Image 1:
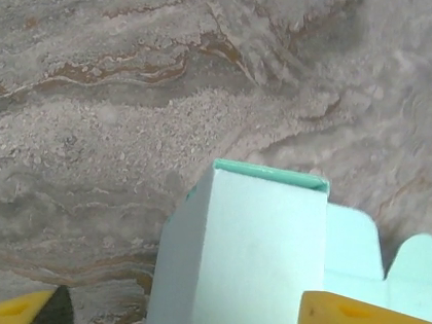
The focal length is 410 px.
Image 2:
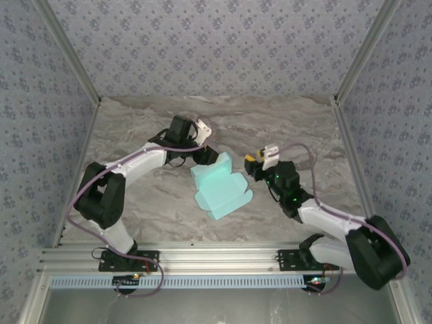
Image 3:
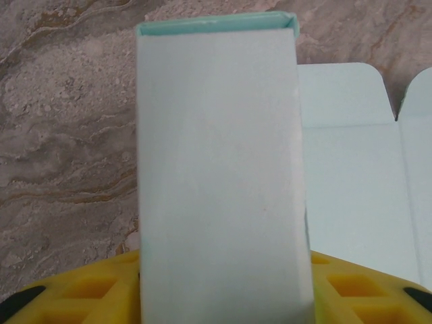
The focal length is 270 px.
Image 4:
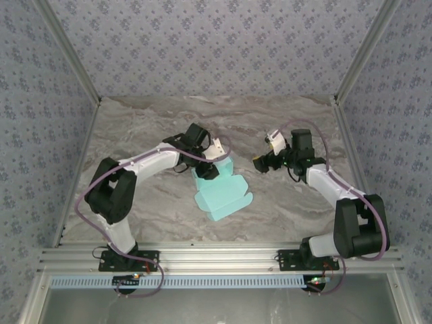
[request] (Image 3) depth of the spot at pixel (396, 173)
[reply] 0.171 metres
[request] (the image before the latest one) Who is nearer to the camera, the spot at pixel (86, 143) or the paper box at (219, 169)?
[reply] the paper box at (219, 169)
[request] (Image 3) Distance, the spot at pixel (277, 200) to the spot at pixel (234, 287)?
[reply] 0.022 metres
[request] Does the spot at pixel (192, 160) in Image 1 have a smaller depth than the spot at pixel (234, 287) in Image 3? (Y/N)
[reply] N
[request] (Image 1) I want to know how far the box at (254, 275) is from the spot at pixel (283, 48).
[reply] 0.211 metres
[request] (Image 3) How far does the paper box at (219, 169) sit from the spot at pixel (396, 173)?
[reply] 0.160 metres
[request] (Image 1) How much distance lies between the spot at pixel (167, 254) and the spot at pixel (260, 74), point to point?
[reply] 0.151 metres
